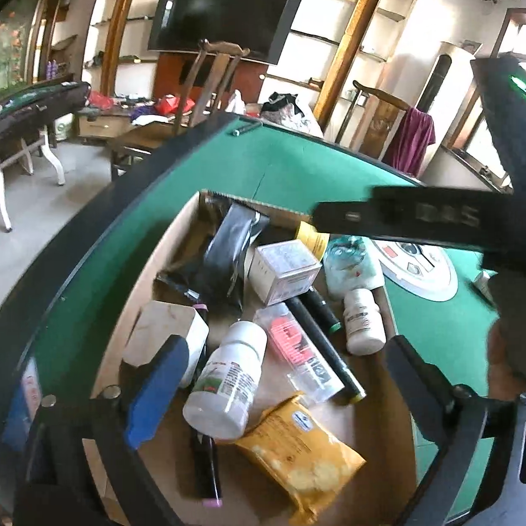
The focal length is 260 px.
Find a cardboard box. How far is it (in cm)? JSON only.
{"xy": [150, 276], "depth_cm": 17.6}
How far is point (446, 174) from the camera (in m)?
1.671
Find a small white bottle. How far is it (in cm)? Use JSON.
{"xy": [363, 322], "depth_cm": 20.1}
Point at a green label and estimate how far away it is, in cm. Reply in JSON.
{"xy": [211, 384], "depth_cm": 11.6}
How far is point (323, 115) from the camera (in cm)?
192.0
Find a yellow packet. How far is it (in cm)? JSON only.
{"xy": [300, 450], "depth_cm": 11.9}
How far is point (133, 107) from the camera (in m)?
1.652
